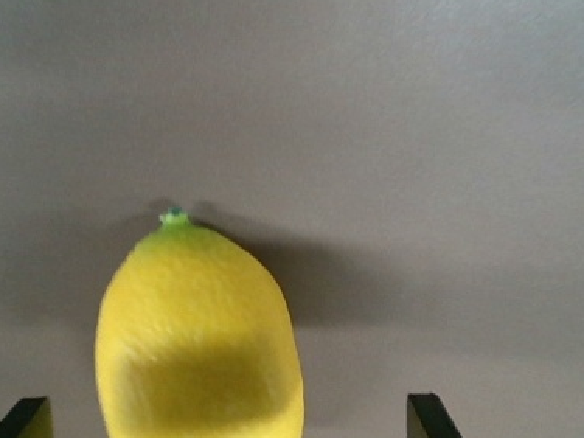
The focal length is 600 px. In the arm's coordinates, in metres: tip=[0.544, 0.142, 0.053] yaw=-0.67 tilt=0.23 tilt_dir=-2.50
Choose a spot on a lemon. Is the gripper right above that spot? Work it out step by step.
Lemon: pixel (196, 356)
Spot straight below the gripper: (232, 394)
Offset right in the picture ~ -0.010 m
Offset up in the picture ~ 0.009 m
Picture right, in the arm's axes = (cos(yaw), sin(yaw)) = (cos(-0.67), sin(-0.67)) = (0.784, -0.621)
Picture up, in the arm's axes = (-sin(yaw), cos(yaw)) = (0.621, 0.784)
Move = offset right * picture right + offset up * picture up = -0.010 * (0.784, -0.621) + 0.009 * (0.621, 0.784) = (-0.002, 0.013) m
New position = tip + move = (0.544, 0.142) + (-0.002, 0.013) = (0.542, 0.155) m
Length of the move = sqrt((-0.002)**2 + 0.013**2) = 0.013 m
Lined up (within 0.02 m)? 0.013 < 0.02, so yes
